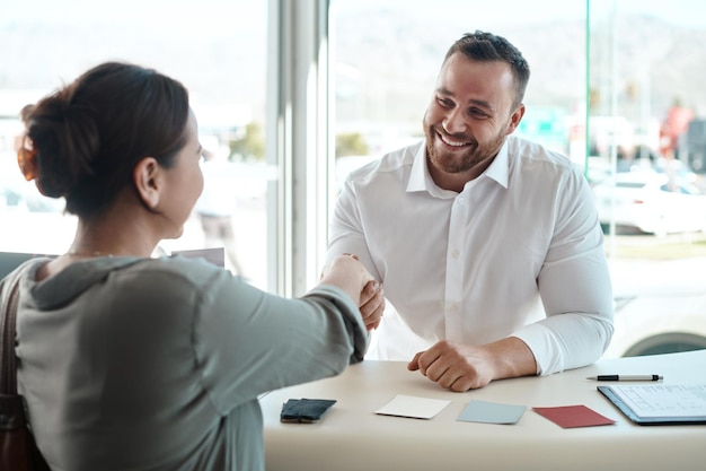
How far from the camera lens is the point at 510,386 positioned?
78.0 inches

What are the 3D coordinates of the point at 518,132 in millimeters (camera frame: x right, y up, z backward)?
(812, 505, -4113)

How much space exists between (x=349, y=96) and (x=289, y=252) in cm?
88

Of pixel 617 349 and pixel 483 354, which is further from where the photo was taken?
pixel 617 349

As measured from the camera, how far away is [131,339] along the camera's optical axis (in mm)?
1137

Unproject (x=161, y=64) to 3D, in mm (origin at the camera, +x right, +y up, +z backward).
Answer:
(-941, 838, -4117)

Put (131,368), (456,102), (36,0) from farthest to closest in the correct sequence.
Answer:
(36,0)
(456,102)
(131,368)

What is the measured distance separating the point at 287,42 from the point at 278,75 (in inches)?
6.8

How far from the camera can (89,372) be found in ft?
3.81

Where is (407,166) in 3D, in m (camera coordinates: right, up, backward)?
(0.18, 0.23, -2.74)

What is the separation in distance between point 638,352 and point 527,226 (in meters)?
1.89

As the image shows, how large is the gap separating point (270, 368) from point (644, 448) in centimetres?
84

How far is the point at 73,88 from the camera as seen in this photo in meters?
1.24

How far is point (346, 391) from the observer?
6.37 ft

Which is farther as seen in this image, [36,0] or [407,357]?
[36,0]

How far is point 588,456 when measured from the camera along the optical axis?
1.62 metres

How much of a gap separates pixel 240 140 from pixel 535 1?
162cm

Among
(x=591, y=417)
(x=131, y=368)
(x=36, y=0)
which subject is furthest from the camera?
(x=36, y=0)

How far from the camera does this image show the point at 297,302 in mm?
1254

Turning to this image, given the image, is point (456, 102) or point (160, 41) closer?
point (456, 102)

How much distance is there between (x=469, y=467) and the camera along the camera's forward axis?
1.62 metres

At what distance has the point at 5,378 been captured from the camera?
128cm

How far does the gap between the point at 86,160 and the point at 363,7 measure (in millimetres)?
3312
